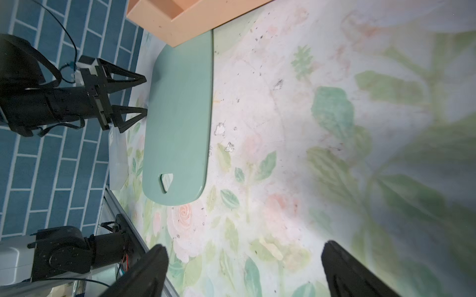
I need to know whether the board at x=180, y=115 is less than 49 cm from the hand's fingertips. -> Yes
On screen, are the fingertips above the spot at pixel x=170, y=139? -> No
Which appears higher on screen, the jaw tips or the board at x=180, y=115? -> The board at x=180, y=115
